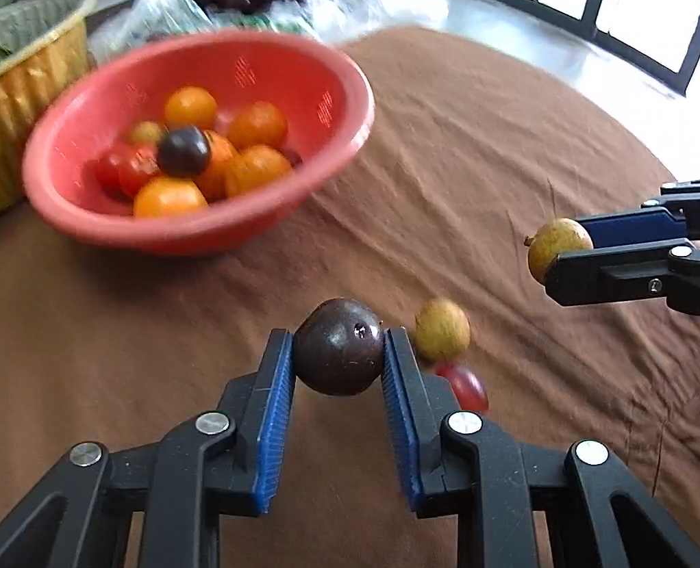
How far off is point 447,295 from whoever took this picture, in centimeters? Depth: 20.7 centimeters.
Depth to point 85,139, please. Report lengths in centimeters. 21.5 centimeters or so.
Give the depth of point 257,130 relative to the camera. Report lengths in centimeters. Estimated at 22.7 centimeters.
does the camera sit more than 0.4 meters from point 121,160 nope
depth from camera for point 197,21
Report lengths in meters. It's about 0.262 meters away.
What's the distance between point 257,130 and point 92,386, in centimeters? Just about 16.5 centimeters.
